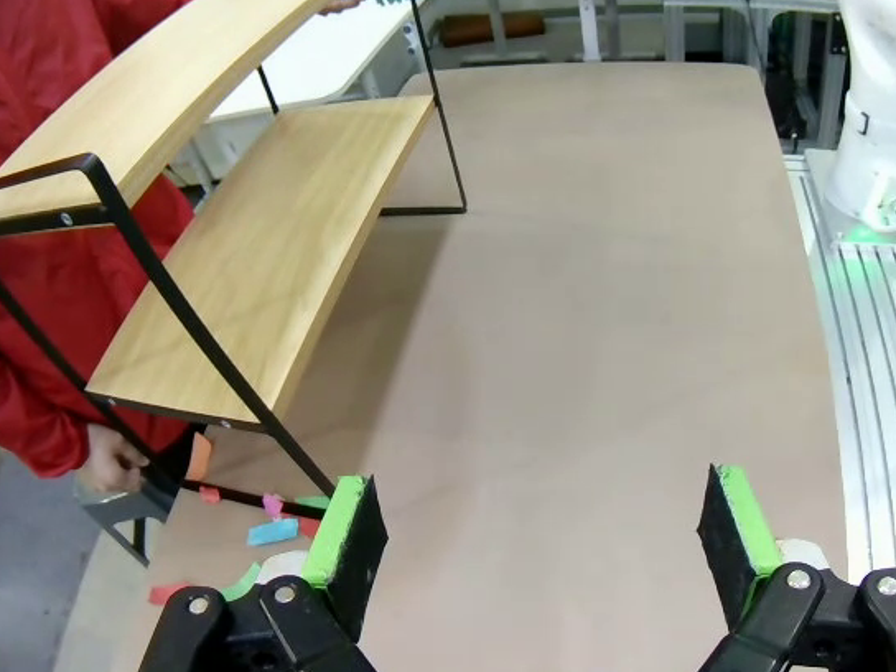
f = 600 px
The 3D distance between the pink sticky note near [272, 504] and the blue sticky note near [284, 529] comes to 2.6 centimetres.
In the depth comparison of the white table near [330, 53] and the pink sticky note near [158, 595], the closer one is the pink sticky note.
